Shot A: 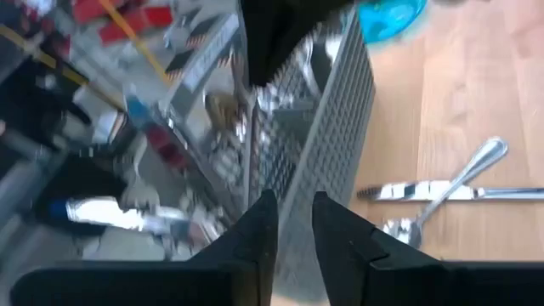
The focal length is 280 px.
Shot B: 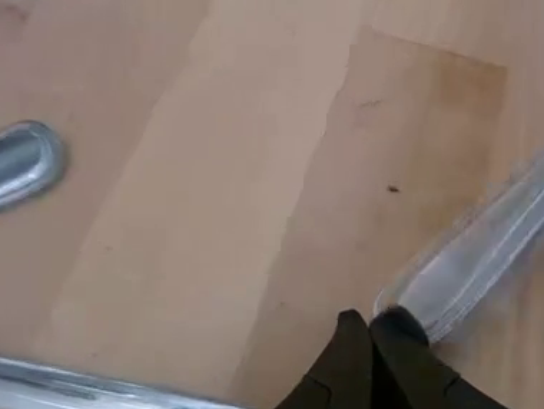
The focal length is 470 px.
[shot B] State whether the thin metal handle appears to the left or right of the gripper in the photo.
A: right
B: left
B: left
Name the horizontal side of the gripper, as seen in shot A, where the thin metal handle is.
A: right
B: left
A: right
